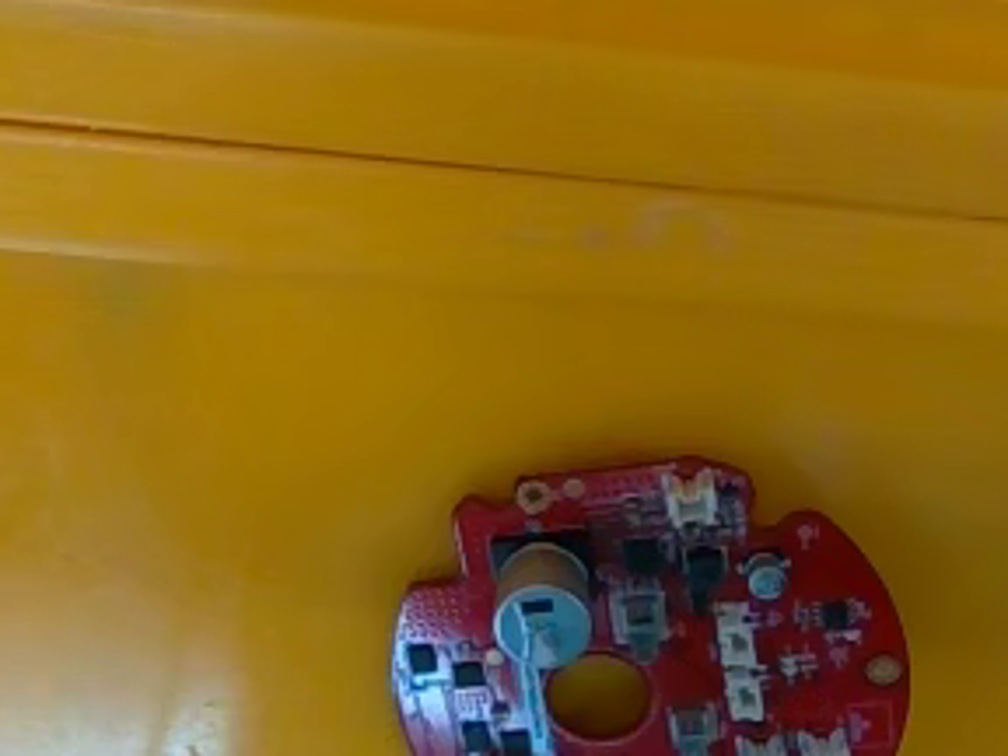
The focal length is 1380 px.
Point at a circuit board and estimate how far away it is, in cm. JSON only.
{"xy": [764, 684], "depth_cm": 24.3}
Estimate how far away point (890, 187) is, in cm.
16.2
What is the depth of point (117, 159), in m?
0.157
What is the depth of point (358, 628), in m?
0.252
